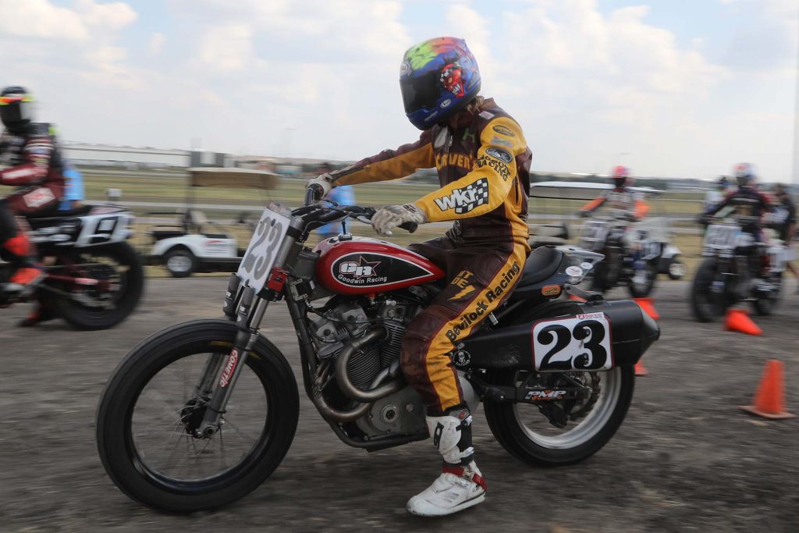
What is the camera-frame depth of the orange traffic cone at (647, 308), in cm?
842.2
